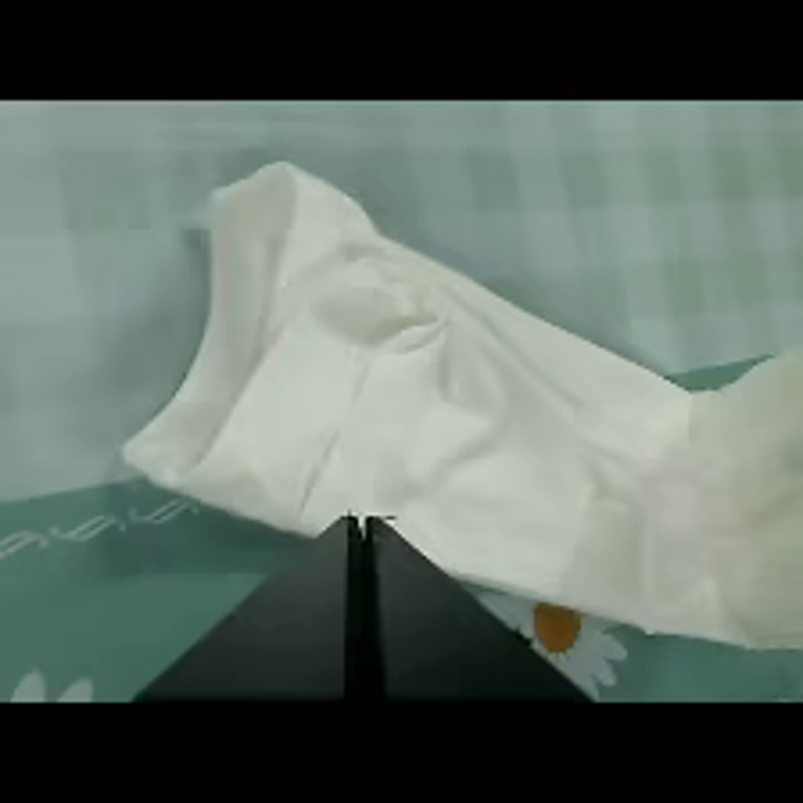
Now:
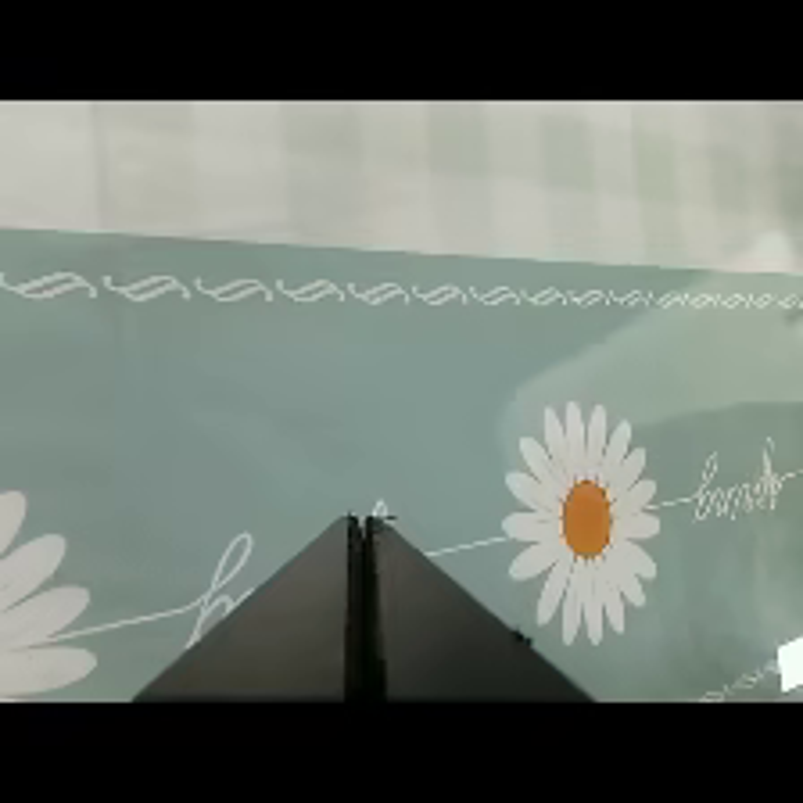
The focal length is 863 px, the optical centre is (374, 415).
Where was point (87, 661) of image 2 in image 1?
out of view
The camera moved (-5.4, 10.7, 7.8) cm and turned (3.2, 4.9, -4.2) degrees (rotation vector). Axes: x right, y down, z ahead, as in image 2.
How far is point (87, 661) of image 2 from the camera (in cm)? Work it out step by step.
Match in image 1: out of view, so can't triangulate
Depth by eye ≈ 27.9 cm
